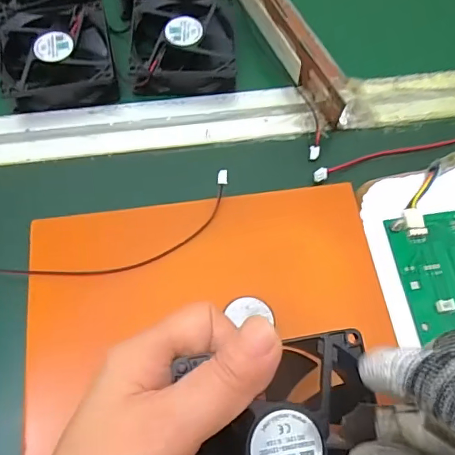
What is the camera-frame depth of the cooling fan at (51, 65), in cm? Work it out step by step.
Edge pixels: (0, 58), (113, 58)
Actual span across the line of sight ≈ 8.8 cm
Span in the image = 113 - 0 = 113 px
Focal length ≈ 460 px
Distance = focal length · actual span / span in the image = 460 · 8.8 / 113 = 35.8 cm
